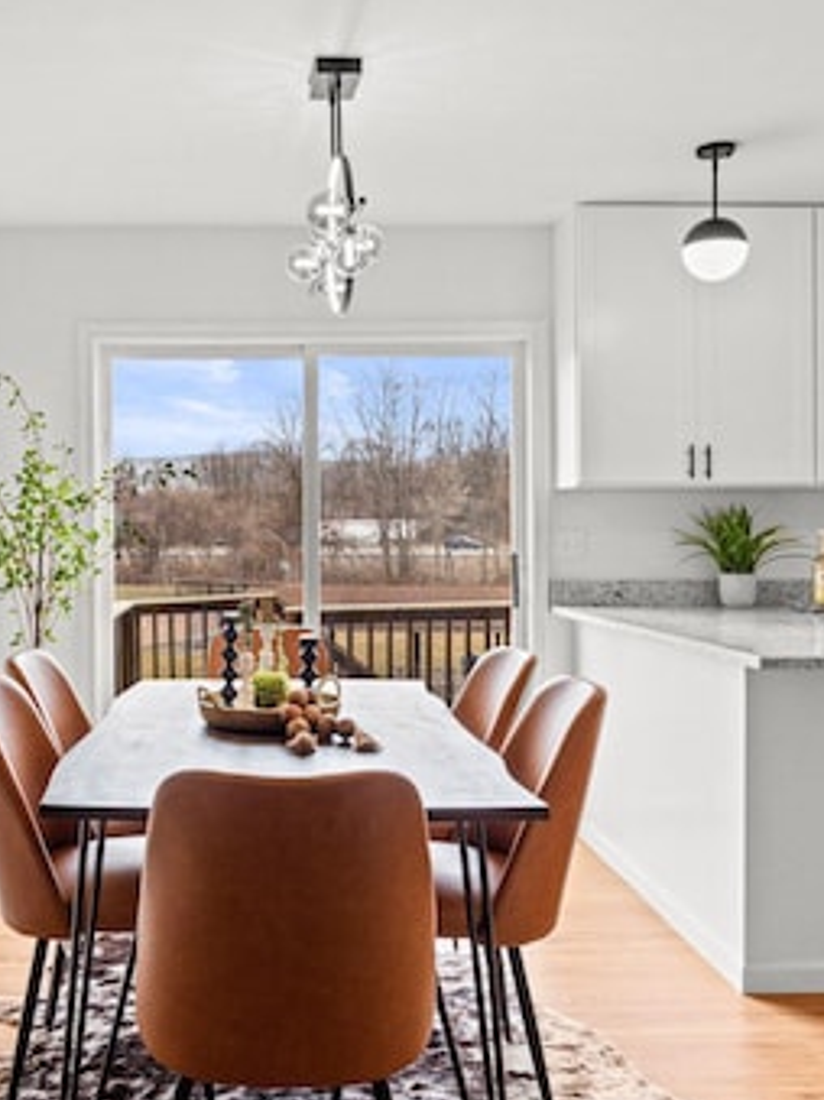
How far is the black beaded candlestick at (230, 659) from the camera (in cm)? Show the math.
Endpoints: (230, 613), (229, 704)
Physical size ≈ 21.0 cm
Apparent size = √((230 - 229)² + (704 - 613)²) = 91 px
Focal length ≈ 1250 px
Depth = focal length × physical size / apparent size = 1250 × 21.0 / 91 = 288.5 cm
